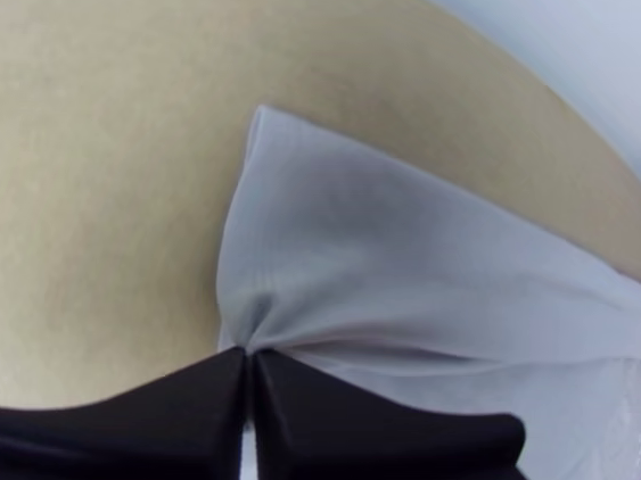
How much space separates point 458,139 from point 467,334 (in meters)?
0.119

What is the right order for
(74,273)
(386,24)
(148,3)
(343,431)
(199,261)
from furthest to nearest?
1. (386,24)
2. (148,3)
3. (199,261)
4. (74,273)
5. (343,431)

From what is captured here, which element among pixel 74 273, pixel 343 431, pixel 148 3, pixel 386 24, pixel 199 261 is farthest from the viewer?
pixel 386 24

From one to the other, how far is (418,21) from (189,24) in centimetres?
17.8

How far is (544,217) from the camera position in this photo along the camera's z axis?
0.263m

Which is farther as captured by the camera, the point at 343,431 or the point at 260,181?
the point at 260,181

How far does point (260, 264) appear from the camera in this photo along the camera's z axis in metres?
0.149

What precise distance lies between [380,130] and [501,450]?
0.182m

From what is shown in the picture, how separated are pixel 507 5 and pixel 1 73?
0.392 metres

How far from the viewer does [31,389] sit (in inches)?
3.98

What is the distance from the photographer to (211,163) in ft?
0.506

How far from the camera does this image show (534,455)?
20.2 centimetres

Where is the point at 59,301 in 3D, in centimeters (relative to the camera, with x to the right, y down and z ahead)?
(-9.0, 2.2, 11.4)

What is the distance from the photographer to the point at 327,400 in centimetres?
6.2

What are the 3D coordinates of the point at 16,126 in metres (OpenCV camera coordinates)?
(-0.120, -0.048, 0.119)

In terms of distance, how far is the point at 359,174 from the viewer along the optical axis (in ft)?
0.603

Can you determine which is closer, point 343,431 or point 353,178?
point 343,431

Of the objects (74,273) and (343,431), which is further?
(74,273)

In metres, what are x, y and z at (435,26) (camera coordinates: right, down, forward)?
(0.097, -0.167, 0.270)

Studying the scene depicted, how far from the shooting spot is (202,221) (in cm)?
14.6

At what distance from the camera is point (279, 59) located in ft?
0.612

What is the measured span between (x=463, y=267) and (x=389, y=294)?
5.4 centimetres

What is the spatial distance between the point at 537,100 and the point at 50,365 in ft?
1.355
